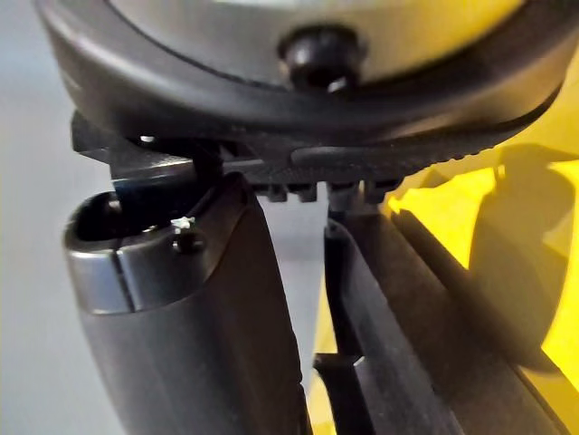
How far is the spot at pixel (439, 120) from where the picture was taken? Report lengths in metres. -> About 0.051 m.
what depth is the spot at pixel (393, 113) at
Report lengths in metres. -> About 0.050 m.
how about the spot at pixel (254, 202), is it farther than 0.05 m from the camera
Write 1 for yes and 0 for no. -> 1
distance from the spot at pixel (529, 34) to the spot at pixel (517, 350)? Report lengths in metres. -> About 0.075 m.
Note to self: check how much farther the spot at pixel (517, 350) is from the camera than the spot at pixel (170, 92). Report lengths in metres. -> About 0.027 m.
Check whether the distance from the camera to the spot at pixel (436, 327) is below 0.2 m. Write 1 for yes and 0 for no. -> 1
How far is the spot at pixel (529, 34) from where the picture was taken? Report lengths in metres. -> About 0.042 m.
How much is the distance from the spot at pixel (393, 113) to the spot at pixel (254, 202)? Report lengths in metres. -> About 0.036 m.
